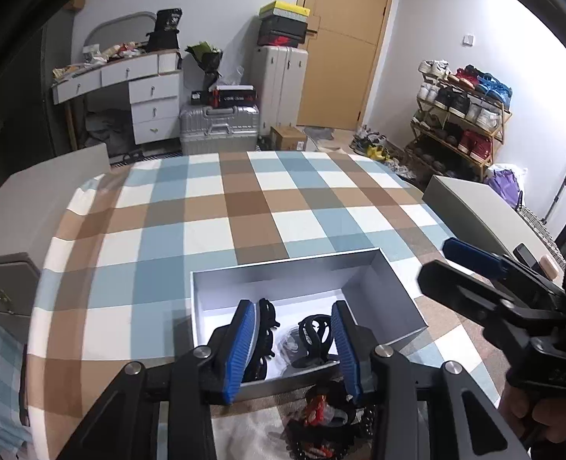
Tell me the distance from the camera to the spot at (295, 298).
24 cm.

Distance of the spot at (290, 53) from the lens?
123 cm.

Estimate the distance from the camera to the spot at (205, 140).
127 cm.

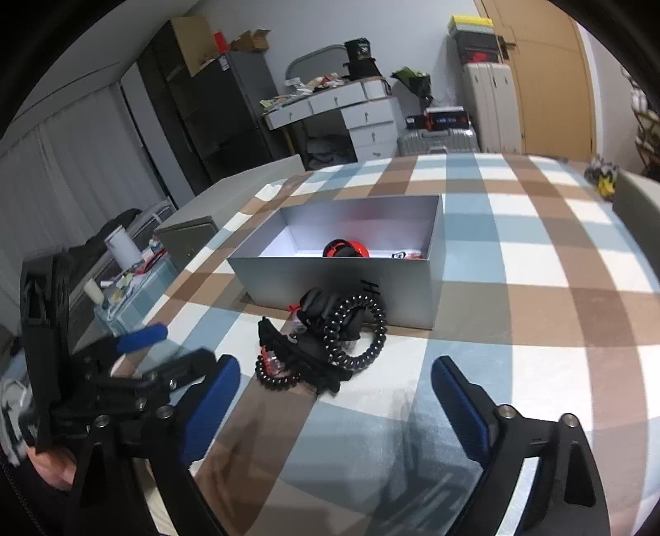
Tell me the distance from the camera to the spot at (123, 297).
69 cm.

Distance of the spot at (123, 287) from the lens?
75 cm.

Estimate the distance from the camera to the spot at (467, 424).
7 cm.

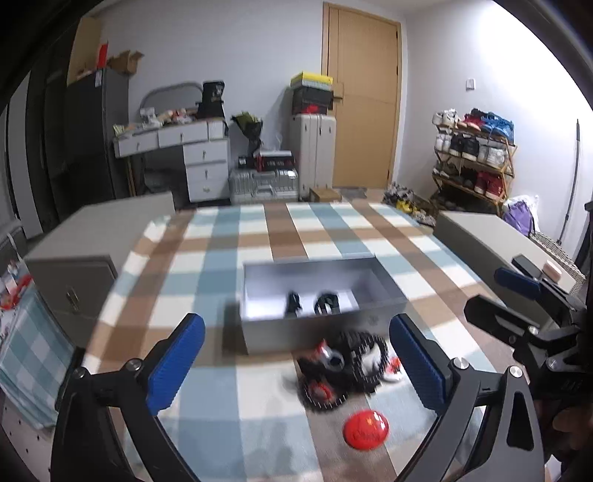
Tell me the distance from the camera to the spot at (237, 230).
49 cm.

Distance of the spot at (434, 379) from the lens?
6 cm.

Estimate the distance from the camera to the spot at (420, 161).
194 cm.

